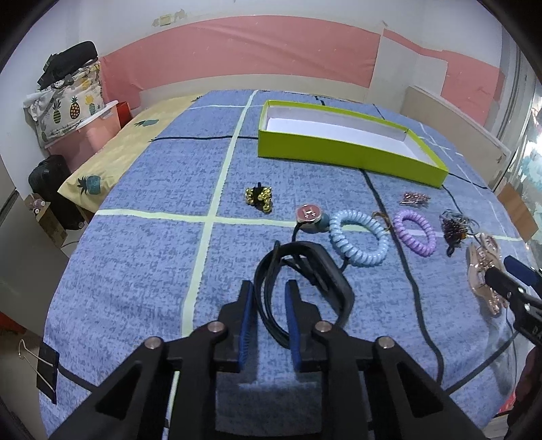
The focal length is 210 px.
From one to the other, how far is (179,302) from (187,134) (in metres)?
0.25

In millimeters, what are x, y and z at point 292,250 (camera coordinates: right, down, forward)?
(16, 12, 132)

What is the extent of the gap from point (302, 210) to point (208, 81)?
58.92 inches

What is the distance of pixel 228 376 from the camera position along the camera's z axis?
0.300 feet

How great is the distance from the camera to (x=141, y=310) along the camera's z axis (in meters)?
0.11

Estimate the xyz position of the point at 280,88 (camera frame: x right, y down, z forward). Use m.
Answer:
(0.087, -0.990, 1.183)

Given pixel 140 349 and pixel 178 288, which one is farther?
pixel 178 288

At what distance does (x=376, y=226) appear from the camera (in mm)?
161

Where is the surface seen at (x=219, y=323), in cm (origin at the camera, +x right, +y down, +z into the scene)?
(-2.0, 3.7, 7.8)

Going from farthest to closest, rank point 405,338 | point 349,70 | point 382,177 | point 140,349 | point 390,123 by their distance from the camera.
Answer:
point 349,70 → point 390,123 → point 382,177 → point 405,338 → point 140,349

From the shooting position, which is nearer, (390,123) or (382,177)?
(382,177)

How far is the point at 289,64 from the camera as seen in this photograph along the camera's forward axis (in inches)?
40.73

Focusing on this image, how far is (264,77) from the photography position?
111.9 centimetres

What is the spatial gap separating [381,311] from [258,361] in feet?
0.28

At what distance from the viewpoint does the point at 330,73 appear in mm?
1053

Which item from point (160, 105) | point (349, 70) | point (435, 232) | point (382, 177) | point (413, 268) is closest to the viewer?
point (413, 268)

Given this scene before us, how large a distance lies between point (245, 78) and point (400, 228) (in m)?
1.45

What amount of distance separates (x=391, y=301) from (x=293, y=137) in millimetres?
182

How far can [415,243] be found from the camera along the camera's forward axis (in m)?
0.15

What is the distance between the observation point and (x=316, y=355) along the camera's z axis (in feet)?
0.21

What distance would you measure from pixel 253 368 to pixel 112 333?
0.309ft

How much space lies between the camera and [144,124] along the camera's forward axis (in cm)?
94.8
